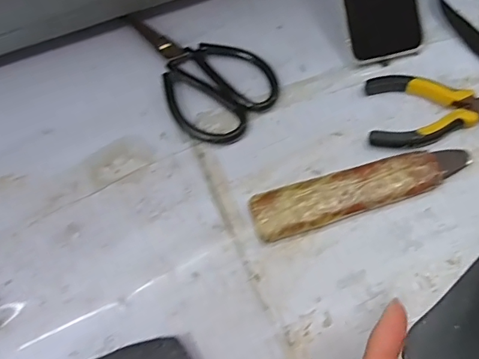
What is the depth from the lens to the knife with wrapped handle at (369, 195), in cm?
39.0
